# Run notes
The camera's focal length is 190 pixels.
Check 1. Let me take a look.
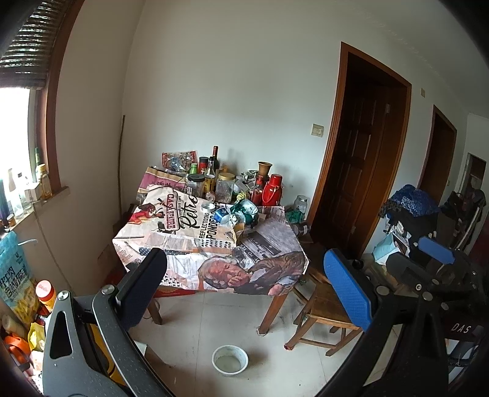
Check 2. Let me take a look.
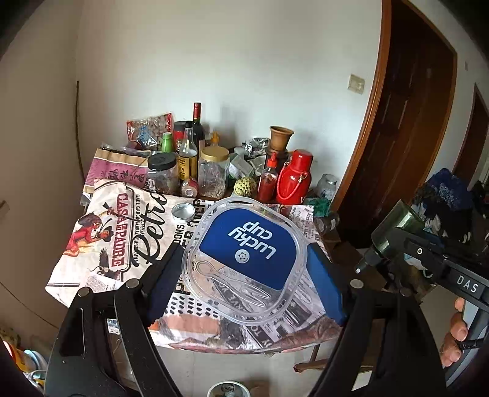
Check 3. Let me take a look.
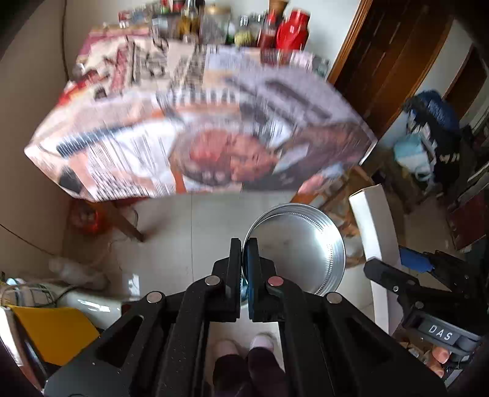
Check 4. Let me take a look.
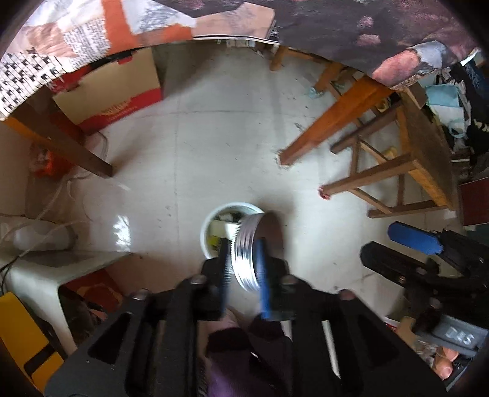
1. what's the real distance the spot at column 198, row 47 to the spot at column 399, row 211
Approximately 1.175m
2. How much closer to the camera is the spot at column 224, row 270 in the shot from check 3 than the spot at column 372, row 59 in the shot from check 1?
0.824m
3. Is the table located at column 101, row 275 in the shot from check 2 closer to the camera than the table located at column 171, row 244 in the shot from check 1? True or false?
True
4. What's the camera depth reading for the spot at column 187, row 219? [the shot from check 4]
Approximately 0.596m
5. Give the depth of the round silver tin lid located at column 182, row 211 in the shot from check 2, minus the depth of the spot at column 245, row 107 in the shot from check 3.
0.243m
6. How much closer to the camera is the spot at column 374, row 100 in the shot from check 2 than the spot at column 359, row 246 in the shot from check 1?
1.053m
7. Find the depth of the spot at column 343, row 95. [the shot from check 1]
Approximately 1.069m
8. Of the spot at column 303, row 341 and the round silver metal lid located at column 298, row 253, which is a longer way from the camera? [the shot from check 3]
The round silver metal lid located at column 298, row 253
